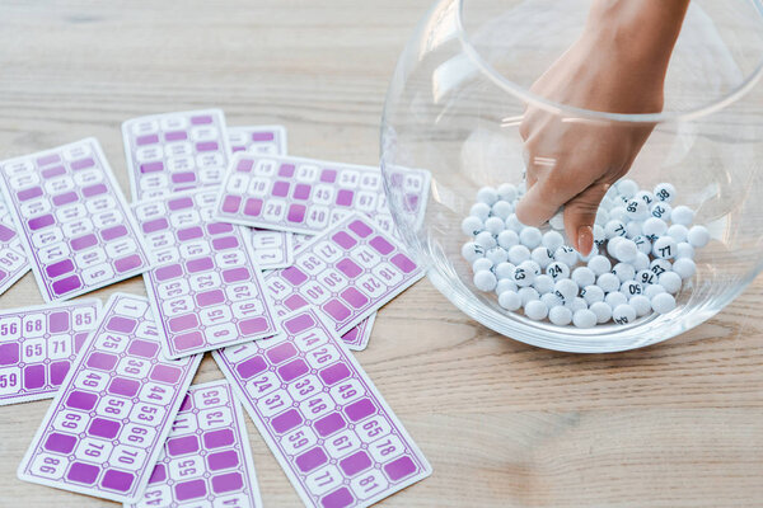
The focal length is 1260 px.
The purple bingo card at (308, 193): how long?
0.155m.
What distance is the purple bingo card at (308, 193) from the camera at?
Approximately 0.935m.
